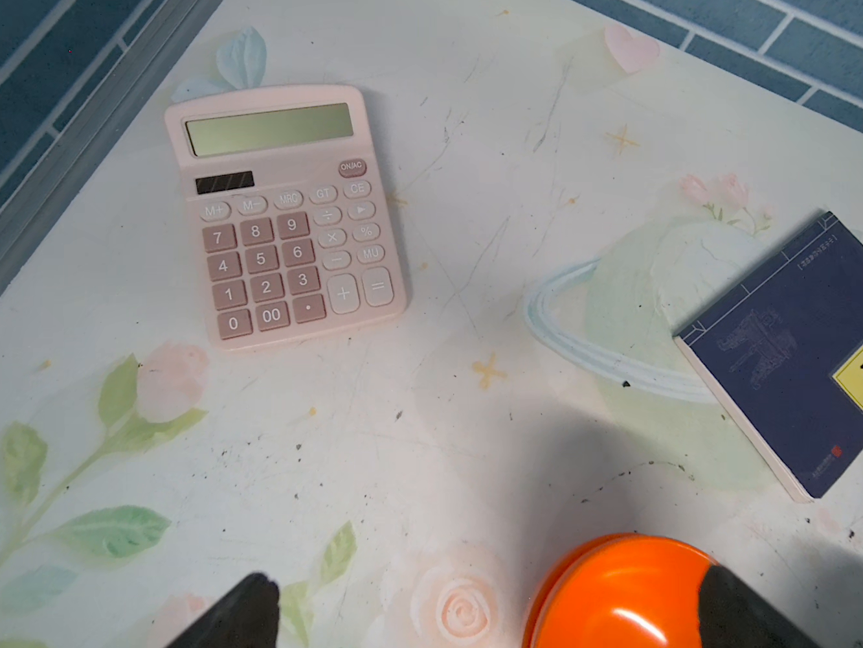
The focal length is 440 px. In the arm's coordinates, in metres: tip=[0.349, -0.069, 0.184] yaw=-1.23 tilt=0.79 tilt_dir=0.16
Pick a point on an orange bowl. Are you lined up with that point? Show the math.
Orange bowl: at (613, 618)
Where the gripper would land if lowered vertically: (435, 505)
Error right in the image ≈ 0.099 m
Error up in the image ≈ -0.055 m
Image right, in the arm's axes = (cos(yaw), sin(yaw)) = (cos(-1.23), sin(-1.23)) = (0.334, -0.942)
Image up, in the arm's axes = (-sin(yaw), cos(yaw)) = (0.942, 0.334)
Move = error right * image right + error up * image up = 0.099 * (0.334, -0.942) + (-0.055) * (0.942, 0.334) = (-0.019, -0.112) m
Goal = tip + move = (0.349, -0.069) + (-0.019, -0.112) = (0.330, -0.181) m
Distance to move = sqrt((-0.019)^2 + (-0.112)^2) = 0.114 m
Lined up (within 0.02 m)? 0.114 >= 0.02, so no
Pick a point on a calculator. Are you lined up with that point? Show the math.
Calculator: at (289, 221)
Where the gripper would land if lowered vertically: (435, 505)
Error right in the image ≈ -0.097 m
Error up in the image ≈ 0.155 m
Image right, in the arm's axes = (cos(yaw), sin(yaw)) = (cos(-1.23), sin(-1.23)) = (0.334, -0.942)
Image up, in the arm's axes = (-sin(yaw), cos(yaw)) = (0.942, 0.334)
Move = error right * image right + error up * image up = -0.097 * (0.334, -0.942) + 0.155 * (0.942, 0.334) = (0.114, 0.143) m
Goal = tip + move = (0.349, -0.069) + (0.114, 0.143) = (0.463, 0.074) m
Distance to move = sqrt(0.114^2 + 0.143^2) = 0.183 m
Lined up (within 0.02 m)? 0.183 >= 0.02, so no
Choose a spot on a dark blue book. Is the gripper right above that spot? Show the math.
Dark blue book: at (812, 348)
Where the gripper would land if lowered vertically: (435, 505)
Error right in the image ≈ 0.268 m
Error up in the image ≈ 0.096 m
Image right, in the arm's axes = (cos(yaw), sin(yaw)) = (cos(-1.23), sin(-1.23)) = (0.334, -0.942)
Image up, in the arm's axes = (-sin(yaw), cos(yaw)) = (0.942, 0.334)
Move = error right * image right + error up * image up = 0.268 * (0.334, -0.942) + 0.096 * (0.942, 0.334) = (0.180, -0.220) m
Goal = tip + move = (0.349, -0.069) + (0.180, -0.220) = (0.529, -0.289) m
Distance to move = sqrt(0.180^2 + (-0.220)^2) = 0.284 m
Lined up (within 0.02 m)? 0.284 >= 0.02, so no
